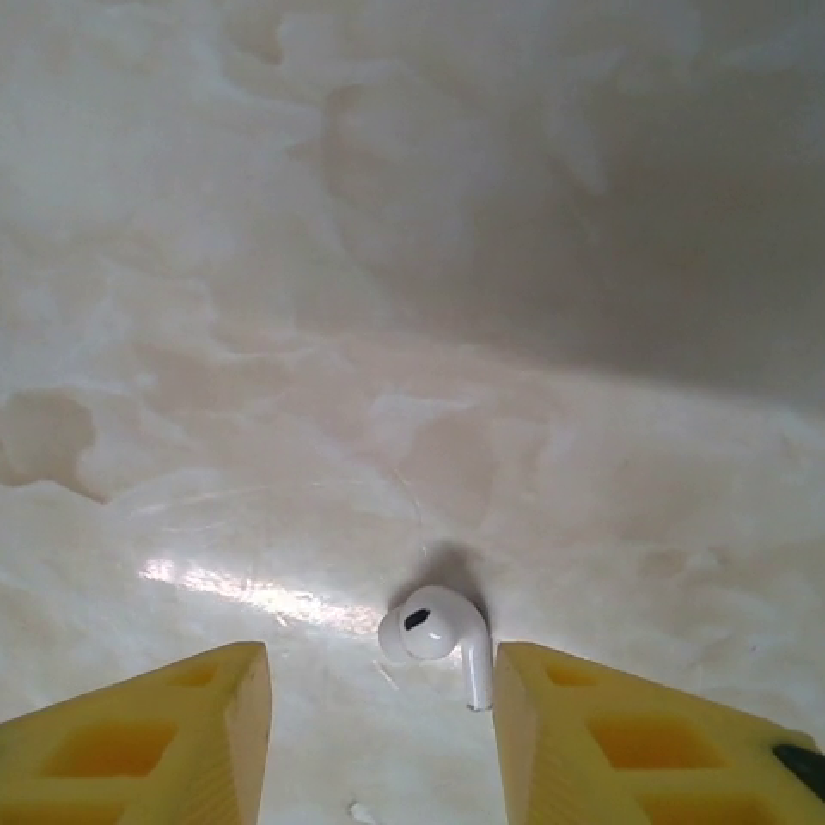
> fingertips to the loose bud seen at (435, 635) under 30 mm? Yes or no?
no
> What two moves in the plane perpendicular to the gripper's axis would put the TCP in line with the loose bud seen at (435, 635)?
right by 12 mm and down by 34 mm
